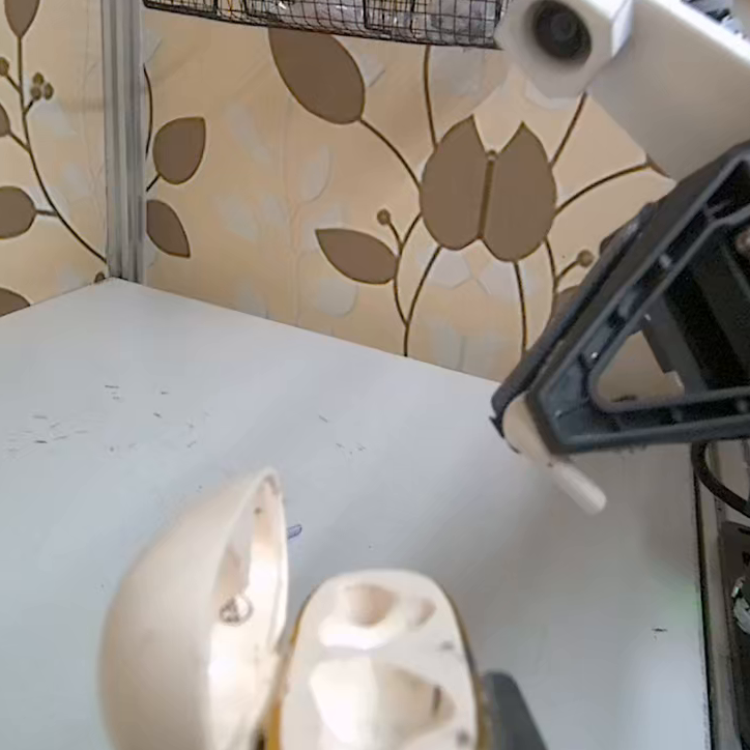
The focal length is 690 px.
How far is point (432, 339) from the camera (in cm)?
82.3
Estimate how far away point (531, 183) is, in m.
0.733
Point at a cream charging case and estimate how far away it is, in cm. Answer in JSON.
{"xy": [354, 700], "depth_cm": 7.3}
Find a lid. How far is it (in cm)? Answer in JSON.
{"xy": [189, 666], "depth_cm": 6.6}
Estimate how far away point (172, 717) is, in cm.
6.5
